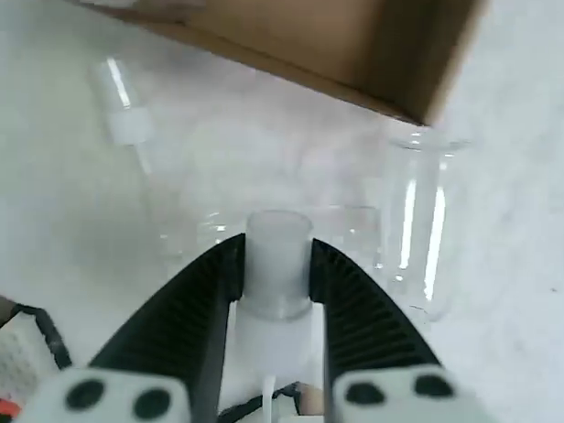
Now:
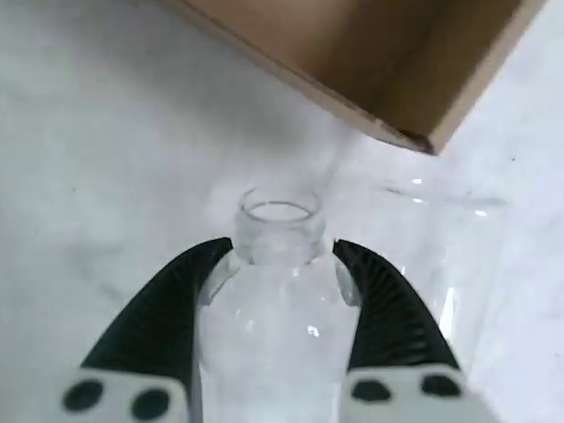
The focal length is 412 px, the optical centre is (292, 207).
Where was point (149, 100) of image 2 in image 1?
[247, 118]
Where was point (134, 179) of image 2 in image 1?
[246, 170]
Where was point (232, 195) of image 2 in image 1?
[309, 168]
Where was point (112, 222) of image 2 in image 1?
[237, 198]
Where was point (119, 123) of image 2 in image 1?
[231, 136]
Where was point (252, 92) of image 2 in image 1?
[312, 99]
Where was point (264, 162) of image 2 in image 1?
[327, 143]
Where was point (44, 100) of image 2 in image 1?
[184, 131]
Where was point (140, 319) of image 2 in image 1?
on the gripper
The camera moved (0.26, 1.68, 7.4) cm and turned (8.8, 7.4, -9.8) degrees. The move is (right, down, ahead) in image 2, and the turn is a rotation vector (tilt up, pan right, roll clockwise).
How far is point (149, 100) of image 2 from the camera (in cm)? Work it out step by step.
In image 1: (247, 118)
Lens distortion: small
With the camera's turn undone = (247, 118) rotated by (-8.8, -7.4, 9.8) degrees = (204, 170)
Shift in y = 170 − 100 = 70 px
Pixels from centre = 170 − 207 = -37 px
Depth = (focal length × move down − pixels from centre × move ahead) ÷ shift = (412 × 1.68 − (-37) × 7.4) ÷ 70 = (692.16 − (-273.8)) ÷ 70 = 965.96 ÷ 70 = 13.8 cm
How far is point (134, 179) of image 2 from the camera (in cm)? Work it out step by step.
In image 1: (246, 170)
Lens distortion: small
With the camera's turn undone = (246, 170) rotated by (-8.8, -7.4, 9.8) degrees = (193, 221)
Shift in x = 193 − 134 = 59 px
Pixels from centre = 193 − 292 = -99 px
Depth = (focal length × move right − pixels from centre × move ahead) ÷ shift = (412 × 0.26 − (-99) × 7.4) ÷ 59 = (107.12 − (-732.6)) ÷ 59 = 839.72 ÷ 59 = 14.2 cm
